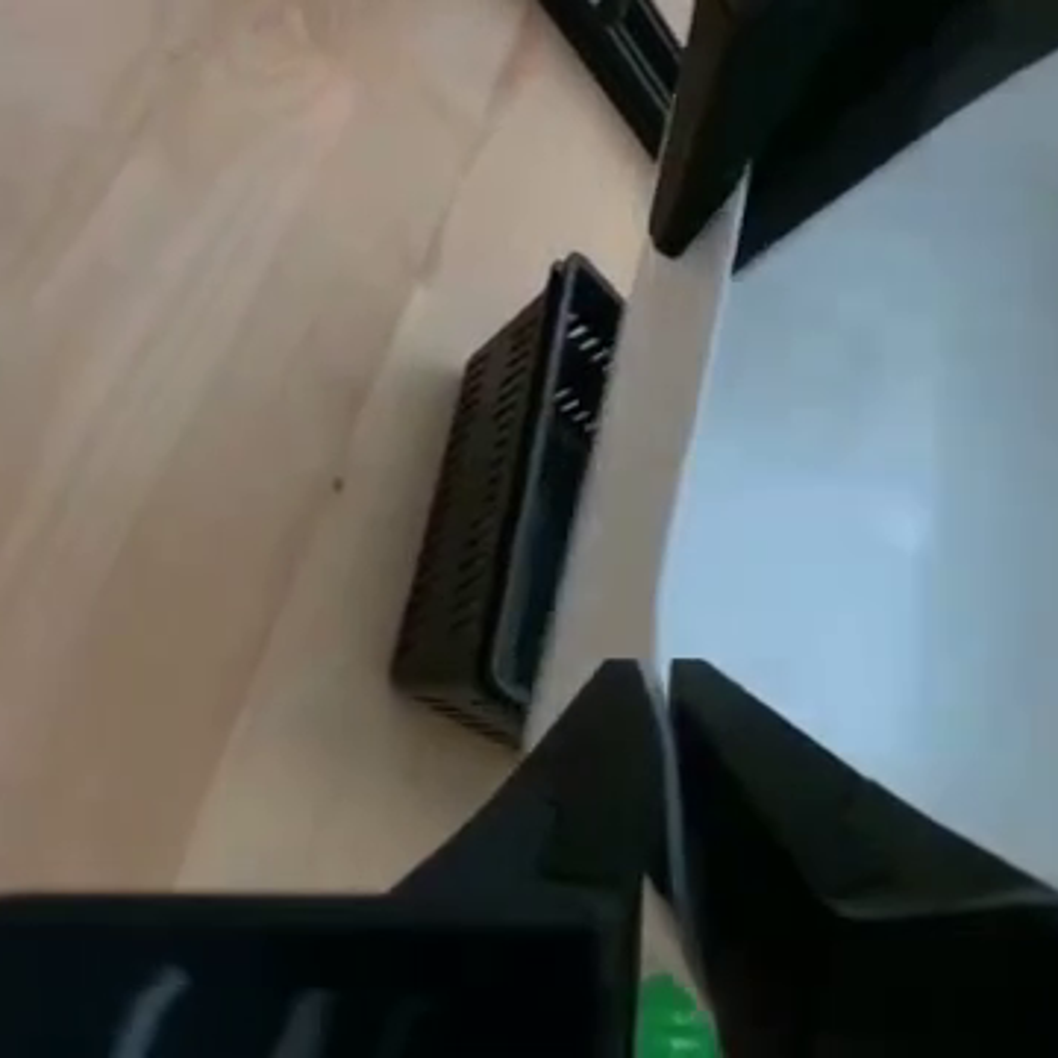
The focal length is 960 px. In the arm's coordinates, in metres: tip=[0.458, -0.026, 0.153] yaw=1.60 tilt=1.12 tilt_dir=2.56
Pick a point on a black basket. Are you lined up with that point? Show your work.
Black basket: pixel (492, 556)
Where the gripper would land if it went straight down: (54, 837)
Offset right in the picture ≈ 0.076 m
Offset up in the picture ≈ 0.077 m
Picture right, in the arm's axes = (cos(yaw), sin(yaw)) = (cos(1.60), sin(1.60)) = (-0.029, 1.000)
Picture up, in the arm's axes = (-sin(yaw), cos(yaw)) = (-1.000, -0.029)
Move = offset right · picture right + offset up · picture up = 0.076 · (-0.029, 1.000) + 0.077 · (-1.000, -0.029) = (-0.079, 0.074) m
Goal = tip + move = (0.458, -0.026) + (-0.079, 0.074) = (0.379, 0.048) m
Distance to move = √((-0.079)² + 0.074²) = 0.108 m
Lined up (within 0.02 m)? 0.108 ≥ 0.02, so no
